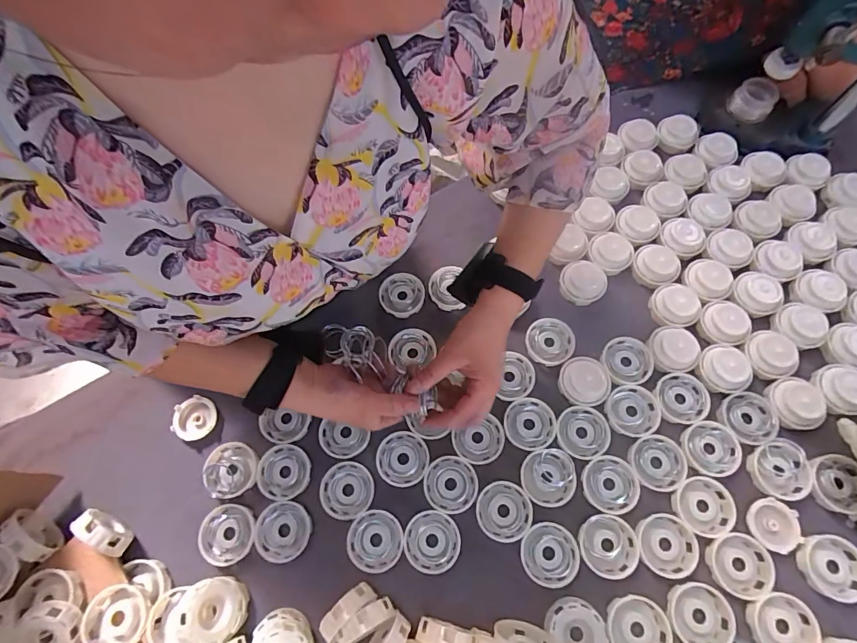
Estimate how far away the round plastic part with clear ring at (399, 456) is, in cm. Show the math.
Edge pixels: (402, 431), (402, 488)
True span ≈ 6.9 cm
Apparent span = 488 - 431 = 57 px
Focal length ≈ 430 px
Depth = focal length * true span / apparent span = 430 * 6.9 / 57 = 52.1 cm
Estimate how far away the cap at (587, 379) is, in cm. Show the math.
Edge pixels: (557, 381), (611, 381)
True span ≈ 6.6 cm
Apparent span = 611 - 557 = 54 px
Depth = focal length * true span / apparent span = 430 * 6.6 / 54 = 52.6 cm
